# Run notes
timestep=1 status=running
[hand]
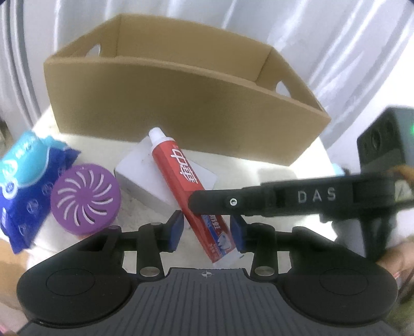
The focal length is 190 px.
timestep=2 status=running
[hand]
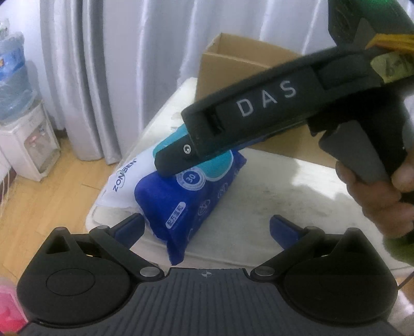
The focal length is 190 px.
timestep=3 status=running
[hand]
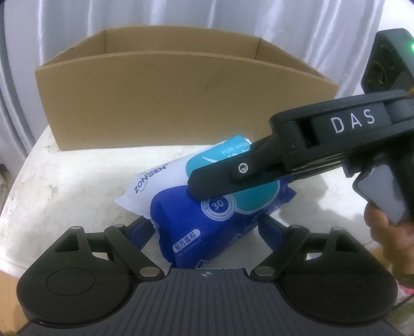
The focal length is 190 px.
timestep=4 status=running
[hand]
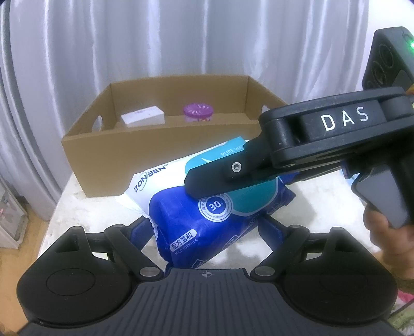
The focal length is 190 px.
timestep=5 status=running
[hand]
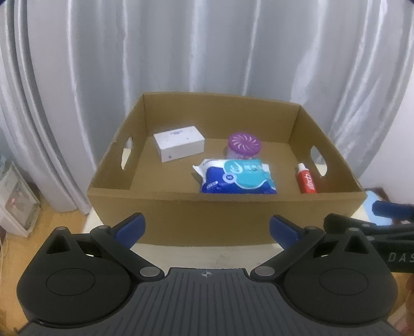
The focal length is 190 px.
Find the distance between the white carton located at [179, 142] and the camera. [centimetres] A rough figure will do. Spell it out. Thirty-seven centimetres
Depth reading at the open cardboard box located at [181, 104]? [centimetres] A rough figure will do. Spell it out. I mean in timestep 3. Twenty-one centimetres
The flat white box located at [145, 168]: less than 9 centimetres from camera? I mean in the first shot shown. No
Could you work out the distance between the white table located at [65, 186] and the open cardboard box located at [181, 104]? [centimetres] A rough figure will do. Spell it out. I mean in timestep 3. Seventeen centimetres
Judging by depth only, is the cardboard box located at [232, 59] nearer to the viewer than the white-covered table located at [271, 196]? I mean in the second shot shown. Yes
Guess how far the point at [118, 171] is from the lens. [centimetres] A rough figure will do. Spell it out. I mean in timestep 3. Twenty-one centimetres
